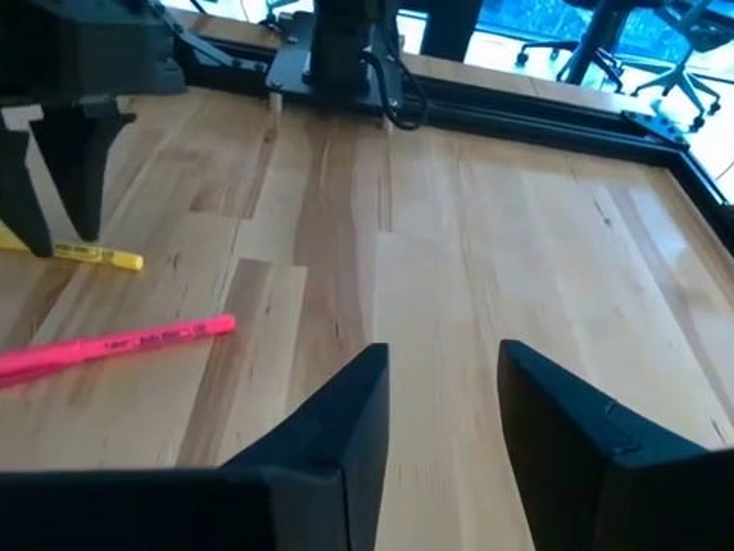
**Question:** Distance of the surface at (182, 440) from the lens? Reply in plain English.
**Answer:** The camera depth at the surface at (182, 440) is 236 mm.

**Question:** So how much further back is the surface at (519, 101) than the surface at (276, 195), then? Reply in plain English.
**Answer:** Depth-wise, the surface at (519, 101) exceeds the surface at (276, 195) by 152 mm.

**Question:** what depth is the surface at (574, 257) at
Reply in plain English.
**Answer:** In camera coordinates, the surface at (574, 257) has a depth of 379 mm.

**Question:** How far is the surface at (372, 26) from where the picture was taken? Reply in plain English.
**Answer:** The surface at (372, 26) is at a depth of 459 mm.

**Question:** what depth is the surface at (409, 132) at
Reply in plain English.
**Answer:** The camera depth at the surface at (409, 132) is 481 mm.

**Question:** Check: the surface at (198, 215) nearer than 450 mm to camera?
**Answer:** Yes

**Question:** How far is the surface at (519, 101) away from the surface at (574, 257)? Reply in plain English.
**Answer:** Between the surface at (519, 101) and the surface at (574, 257), the distance is 231 mm.

